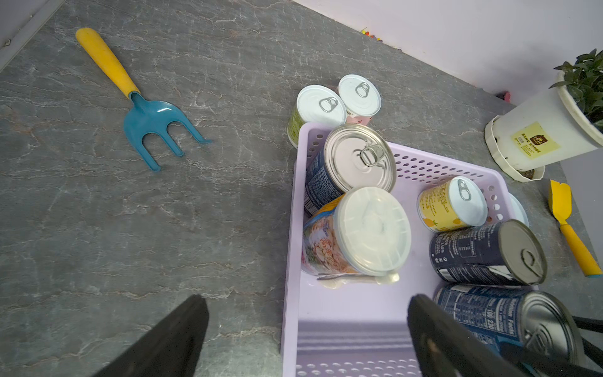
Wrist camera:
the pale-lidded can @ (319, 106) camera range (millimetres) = 298
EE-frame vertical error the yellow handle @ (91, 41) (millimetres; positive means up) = 121
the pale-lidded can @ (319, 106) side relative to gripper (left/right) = right
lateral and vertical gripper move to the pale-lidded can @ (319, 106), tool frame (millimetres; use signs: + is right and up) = [22, 46]
